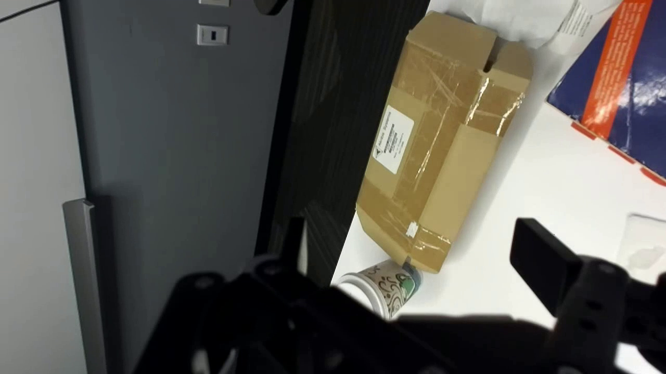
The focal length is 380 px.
Q1. Ignoring how they appear in the image, which is smaller: the box @ (451, 102) or the pale printed label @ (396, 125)?
A1. the pale printed label

Q2. The location of the pale printed label @ (396, 125): how do I move the box @ (451, 102) there, using the camera's left/right, up/down and forward/back? I need it in centimeters. Roughly is fine.
A2. left 5cm / down 1cm / forward 7cm

